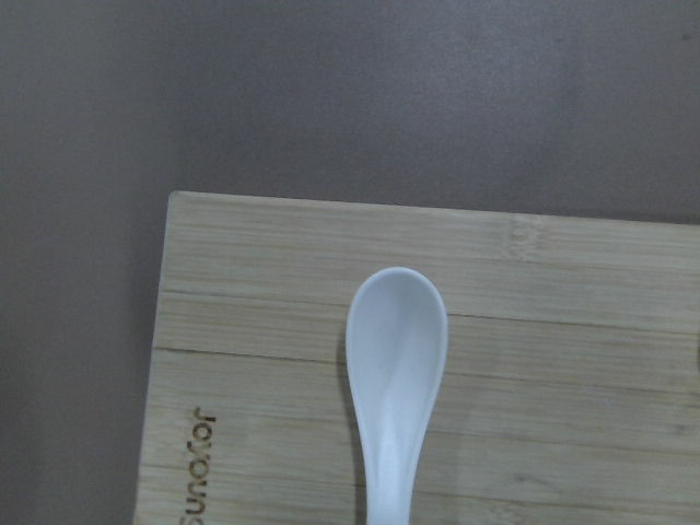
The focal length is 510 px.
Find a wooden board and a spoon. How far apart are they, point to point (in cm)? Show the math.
Wooden board: at (564, 421), depth ≈ 19.6 cm
Spoon: at (397, 319), depth ≈ 18.6 cm
Gap in the image plane ≈ 7.7 cm
Depth gap = 19.6 - 18.6 = 1.0 cm
Total distance = √(gap in the image plane² + depth gap²) = √(7.7² + 1.0²) = 7.8 cm
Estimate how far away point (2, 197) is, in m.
0.220
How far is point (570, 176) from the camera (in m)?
0.213
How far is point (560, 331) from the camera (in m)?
0.199
